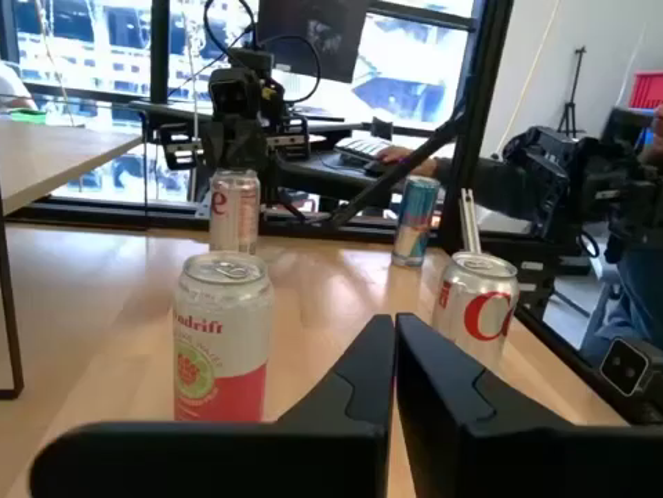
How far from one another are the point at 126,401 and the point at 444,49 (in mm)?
3352

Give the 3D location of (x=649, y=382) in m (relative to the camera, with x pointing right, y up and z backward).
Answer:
(0.290, -0.121, -0.391)

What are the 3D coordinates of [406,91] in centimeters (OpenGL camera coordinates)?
(55.1, 114.2, -325.1)

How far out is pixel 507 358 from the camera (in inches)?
18.44

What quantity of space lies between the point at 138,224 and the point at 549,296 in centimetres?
75.1

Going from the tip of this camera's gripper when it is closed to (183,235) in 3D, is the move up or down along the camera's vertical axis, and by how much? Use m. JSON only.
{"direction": "up", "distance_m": 0.040}

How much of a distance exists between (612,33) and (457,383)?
10.634ft

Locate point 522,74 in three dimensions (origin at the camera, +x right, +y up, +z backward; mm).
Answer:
(1187, 1084, -2729)

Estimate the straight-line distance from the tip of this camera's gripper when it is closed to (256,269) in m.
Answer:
0.201

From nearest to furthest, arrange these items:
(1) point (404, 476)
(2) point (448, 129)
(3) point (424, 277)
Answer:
(1) point (404, 476) → (3) point (424, 277) → (2) point (448, 129)

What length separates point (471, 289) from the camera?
0.347 meters

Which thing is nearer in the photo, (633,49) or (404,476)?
(404,476)

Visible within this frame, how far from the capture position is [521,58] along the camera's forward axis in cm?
270.1

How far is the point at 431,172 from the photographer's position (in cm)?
79.8

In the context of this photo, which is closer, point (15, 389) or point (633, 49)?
point (15, 389)

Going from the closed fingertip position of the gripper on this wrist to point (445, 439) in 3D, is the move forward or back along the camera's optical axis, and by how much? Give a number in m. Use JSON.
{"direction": "back", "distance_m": 0.044}

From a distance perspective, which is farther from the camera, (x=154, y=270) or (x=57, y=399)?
(x=154, y=270)

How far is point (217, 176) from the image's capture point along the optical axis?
1.929ft

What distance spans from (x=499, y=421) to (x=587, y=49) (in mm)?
3199

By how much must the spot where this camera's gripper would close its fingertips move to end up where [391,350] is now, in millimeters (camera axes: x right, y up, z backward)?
(-3, 1, 26)

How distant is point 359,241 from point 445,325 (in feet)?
1.393

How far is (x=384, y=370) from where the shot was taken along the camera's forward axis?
2.90 inches

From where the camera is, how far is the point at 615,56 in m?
2.589

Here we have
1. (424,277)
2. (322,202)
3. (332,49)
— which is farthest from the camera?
(332,49)

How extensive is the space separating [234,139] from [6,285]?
31.4 centimetres

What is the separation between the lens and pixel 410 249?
67.9 centimetres

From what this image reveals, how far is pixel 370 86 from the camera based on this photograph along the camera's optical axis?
321.4 cm
